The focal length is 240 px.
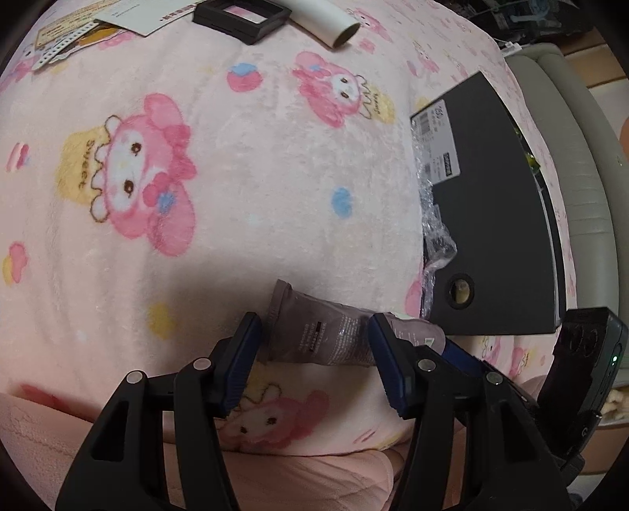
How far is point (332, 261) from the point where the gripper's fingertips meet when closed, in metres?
0.034

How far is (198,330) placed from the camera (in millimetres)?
104

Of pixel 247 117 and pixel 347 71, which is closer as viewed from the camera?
pixel 247 117

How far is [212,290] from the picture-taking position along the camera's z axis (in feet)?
0.356

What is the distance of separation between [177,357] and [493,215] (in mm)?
211

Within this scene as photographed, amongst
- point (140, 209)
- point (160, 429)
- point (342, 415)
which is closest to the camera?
point (160, 429)

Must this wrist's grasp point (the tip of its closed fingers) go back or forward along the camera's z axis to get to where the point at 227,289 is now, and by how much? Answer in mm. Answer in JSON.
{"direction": "back", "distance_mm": 19}

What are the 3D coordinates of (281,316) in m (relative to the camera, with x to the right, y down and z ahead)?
(-0.015, 0.029, 0.114)

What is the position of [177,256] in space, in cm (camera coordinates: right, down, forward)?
(-6.4, 0.0, 10.1)

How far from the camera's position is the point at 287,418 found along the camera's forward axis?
0.125 meters

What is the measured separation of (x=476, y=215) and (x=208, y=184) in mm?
176

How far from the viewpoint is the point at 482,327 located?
0.413ft

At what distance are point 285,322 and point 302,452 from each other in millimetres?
114

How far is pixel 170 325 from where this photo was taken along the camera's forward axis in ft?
0.320

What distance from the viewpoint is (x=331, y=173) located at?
0.462 feet

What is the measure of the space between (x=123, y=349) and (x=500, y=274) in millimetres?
220

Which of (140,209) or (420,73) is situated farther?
(420,73)

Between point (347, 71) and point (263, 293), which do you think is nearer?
point (263, 293)

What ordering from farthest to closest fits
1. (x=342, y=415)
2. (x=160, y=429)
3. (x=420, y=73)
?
(x=420, y=73), (x=342, y=415), (x=160, y=429)

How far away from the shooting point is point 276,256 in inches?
4.84

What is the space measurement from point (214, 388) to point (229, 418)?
7.0cm

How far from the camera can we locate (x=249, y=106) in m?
0.123

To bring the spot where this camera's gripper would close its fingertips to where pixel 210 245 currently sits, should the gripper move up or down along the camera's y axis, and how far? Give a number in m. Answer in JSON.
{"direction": "up", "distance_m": 0.040}

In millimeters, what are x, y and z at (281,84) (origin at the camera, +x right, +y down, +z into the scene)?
(-21, -118, 134)

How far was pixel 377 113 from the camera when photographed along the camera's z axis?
169 millimetres

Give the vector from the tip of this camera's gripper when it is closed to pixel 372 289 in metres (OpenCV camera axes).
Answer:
(0.038, -0.014, 0.017)

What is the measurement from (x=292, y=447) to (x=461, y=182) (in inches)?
9.28
